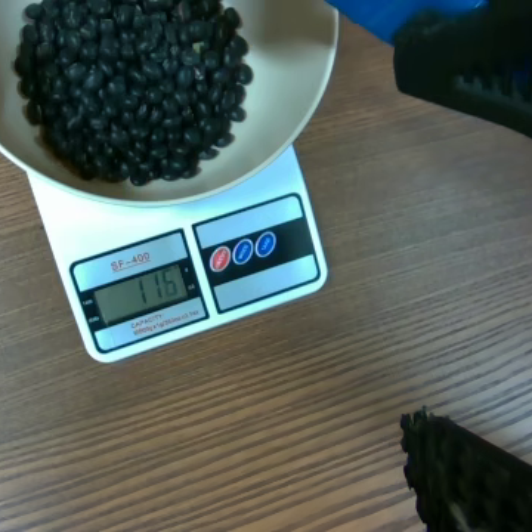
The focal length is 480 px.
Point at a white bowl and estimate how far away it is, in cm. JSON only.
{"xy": [290, 27], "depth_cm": 23.5}
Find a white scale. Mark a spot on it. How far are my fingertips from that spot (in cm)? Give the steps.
Where the fingertips would meet: at (190, 437), depth ≈ 9.5 cm
White scale: at (172, 271), depth ≈ 28.0 cm
Ahead = object depth - fingertip depth = 28.0 - 9.5 = 18.5 cm
Right of the fingertips ≈ -1.3 cm
Down from the fingertips ≈ -3.1 cm
Total distance = √(ahead² + right² + down²) = √(18.5² + (-1.3)² + (-3.1)²) = 18.8 cm
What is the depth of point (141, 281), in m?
0.278
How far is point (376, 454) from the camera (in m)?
0.317
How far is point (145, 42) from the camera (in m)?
0.240
